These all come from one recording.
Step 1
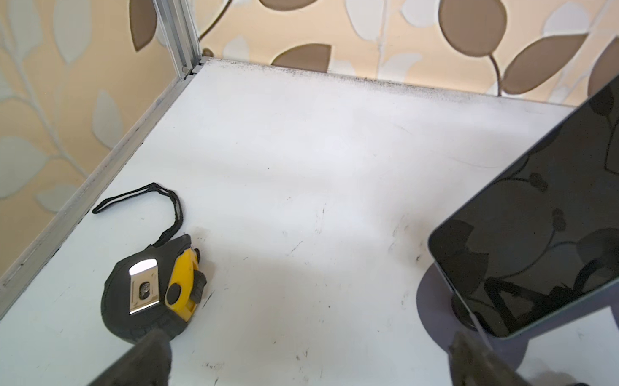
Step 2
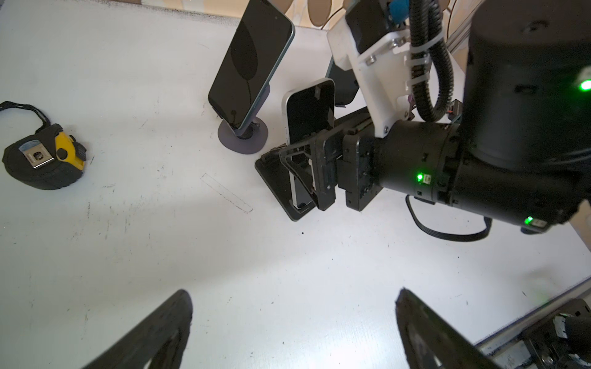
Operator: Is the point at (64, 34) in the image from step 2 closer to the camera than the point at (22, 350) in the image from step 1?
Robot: no
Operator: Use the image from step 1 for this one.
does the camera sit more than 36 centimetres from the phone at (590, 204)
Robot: no
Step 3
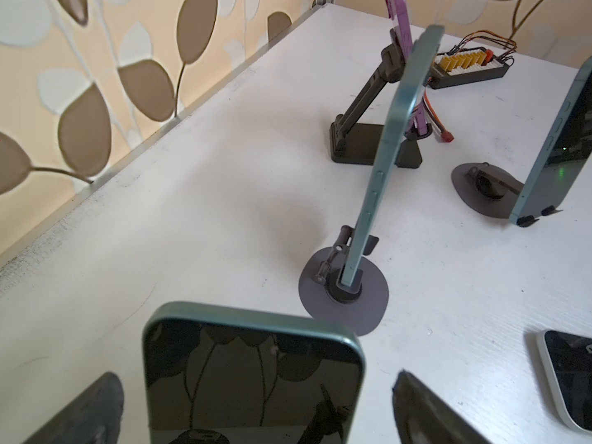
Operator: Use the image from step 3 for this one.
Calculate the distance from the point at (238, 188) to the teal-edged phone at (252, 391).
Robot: roughly 27.0 centimetres
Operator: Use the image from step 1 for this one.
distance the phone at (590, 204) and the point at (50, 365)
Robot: roughly 34.5 centimetres
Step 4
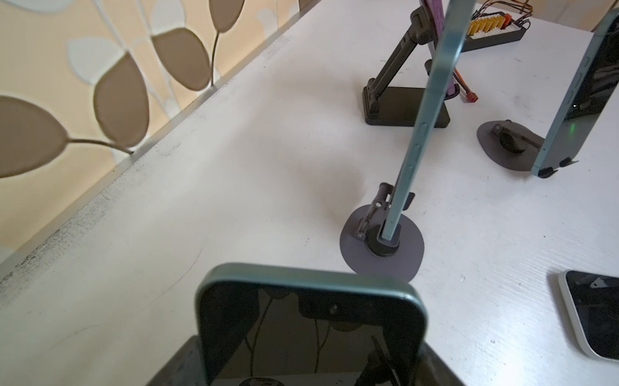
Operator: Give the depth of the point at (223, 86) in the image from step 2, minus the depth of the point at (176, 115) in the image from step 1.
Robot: -7.6 centimetres
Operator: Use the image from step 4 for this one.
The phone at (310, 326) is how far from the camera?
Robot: roughly 7.6 centimetres
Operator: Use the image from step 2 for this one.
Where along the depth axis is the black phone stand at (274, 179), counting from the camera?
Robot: roughly 33.8 centimetres
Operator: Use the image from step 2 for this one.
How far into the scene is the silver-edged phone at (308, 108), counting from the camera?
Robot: roughly 21.7 centimetres
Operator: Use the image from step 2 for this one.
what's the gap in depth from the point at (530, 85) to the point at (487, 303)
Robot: roughly 28.3 centimetres
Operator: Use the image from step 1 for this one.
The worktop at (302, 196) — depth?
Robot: roughly 29.5 centimetres
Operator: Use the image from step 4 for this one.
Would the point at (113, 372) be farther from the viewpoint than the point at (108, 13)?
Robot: no
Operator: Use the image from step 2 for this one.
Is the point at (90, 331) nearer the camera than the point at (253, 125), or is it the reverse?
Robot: the point at (90, 331)
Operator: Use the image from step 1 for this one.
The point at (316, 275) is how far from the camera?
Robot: roughly 24.4 centimetres
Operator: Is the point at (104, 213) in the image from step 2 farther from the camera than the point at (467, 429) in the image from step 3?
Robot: yes
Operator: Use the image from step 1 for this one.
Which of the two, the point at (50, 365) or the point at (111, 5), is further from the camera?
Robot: the point at (111, 5)
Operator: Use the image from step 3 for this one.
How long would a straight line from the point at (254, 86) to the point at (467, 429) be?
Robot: roughly 47.4 centimetres
